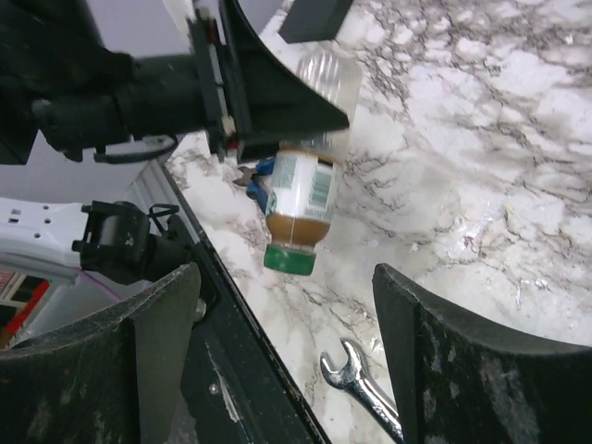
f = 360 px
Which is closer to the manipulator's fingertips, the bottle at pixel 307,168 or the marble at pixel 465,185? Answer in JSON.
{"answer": "bottle"}
